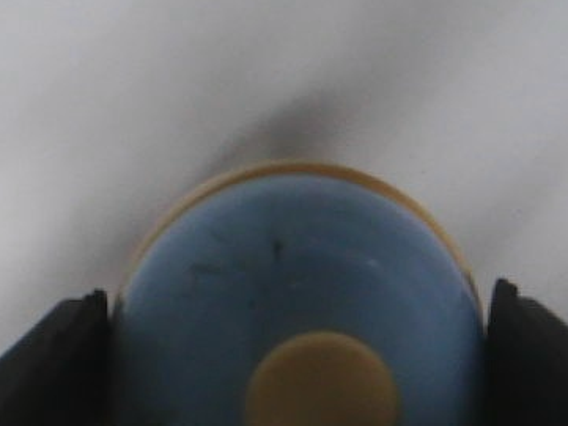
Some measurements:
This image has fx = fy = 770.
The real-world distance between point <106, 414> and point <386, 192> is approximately 3.4 inches.
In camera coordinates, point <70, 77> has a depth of 7.0 inches.
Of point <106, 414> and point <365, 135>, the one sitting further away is point <365, 135>.
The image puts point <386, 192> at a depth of 7.0 inches.
